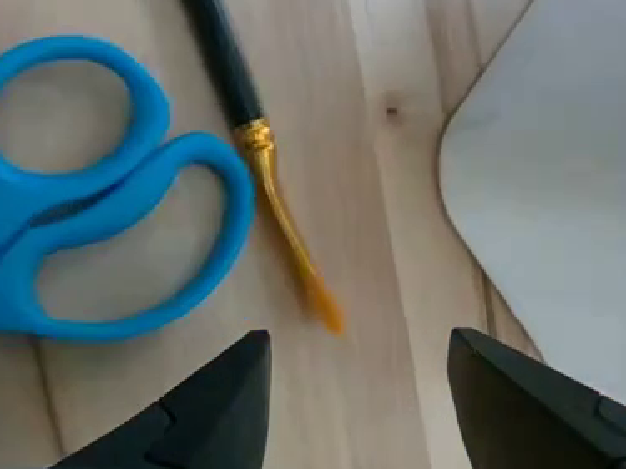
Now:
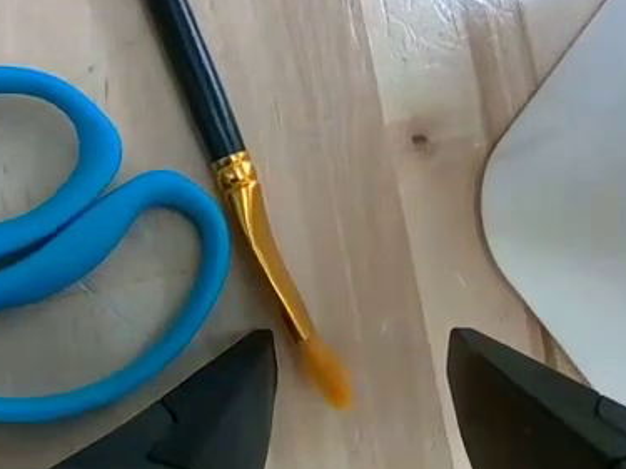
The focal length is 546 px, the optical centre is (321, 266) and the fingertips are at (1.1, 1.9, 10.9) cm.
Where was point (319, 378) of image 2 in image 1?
[321, 314]
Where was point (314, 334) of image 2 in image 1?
[318, 276]
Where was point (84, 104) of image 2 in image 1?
[137, 70]
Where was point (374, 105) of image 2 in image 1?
[357, 80]
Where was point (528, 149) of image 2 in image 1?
[475, 123]
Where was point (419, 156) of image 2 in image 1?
[391, 125]
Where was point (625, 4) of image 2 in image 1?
[552, 4]
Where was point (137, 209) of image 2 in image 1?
[179, 166]
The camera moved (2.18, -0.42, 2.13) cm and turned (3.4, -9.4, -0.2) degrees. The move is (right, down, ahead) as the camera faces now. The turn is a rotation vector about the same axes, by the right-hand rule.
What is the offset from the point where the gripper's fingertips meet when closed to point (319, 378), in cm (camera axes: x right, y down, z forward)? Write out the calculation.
Same point in image 1: (321, 314)
Lens distortion: small
Corrected for the turn = (321, 314) rotated by (-3.4, 9.4, 0.2) degrees = (412, 348)
Disparity in x = 412 - 319 = 93 px
Pixels from centre = 412 - 321 = 91 px
Depth = (focal length * move right - pixels from centre * move ahead) / disparity = (546 * 2.18 - 91 * 2.13) / 93 = (1190.28 - 193.83) / 93 = 996.45 / 93 = 10.7 cm
Right of the camera = (x - centre x) * depth / focal length = (319 - 321) * 10.7 / 546 = 0.0 cm
Down from the camera = (y - centre y) * depth / focal length = (378 - 266) * 10.7 / 546 = 2.2 cm
Offset = (right, down, depth) - fingertips = (0.0, 2.2, 10.7) - (1.1, 1.9, 10.9) = (-1.1, 0.3, -0.2) cm
Would the fingertips close on that exact spot? yes
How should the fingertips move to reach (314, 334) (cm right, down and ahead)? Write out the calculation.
Same point in image 1: (318, 276)
Lens distortion: small
Corrected for the turn = (318, 276) rotated by (-3.4, 9.4, 0.2) degrees = (408, 309)
Disparity in x = 408 - 314 = 94 px
Pixels from centre = 408 - 321 = 87 px
Depth = (focal length * move right - pixels from centre * move ahead) / disparity = (546 * 2.18 - 87 * 2.13) / 94 = (1190.28 - 185.31) / 94 = 1004.97 / 94 = 10.7 cm
Right of the camera = (x - centre x) * depth / focal length = (314 - 321) * 10.7 / 546 = -0.1 cm
Down from the camera = (y - centre y) * depth / focal length = (334 - 266) * 10.7 / 546 = 1.3 cm
Offset = (right, down, depth) - fingertips = (-0.1, 1.3, 10.7) - (1.1, 1.9, 10.9) = (-1.2, -0.6, -0.2) cm
Would the fingertips close on that exact spot? yes
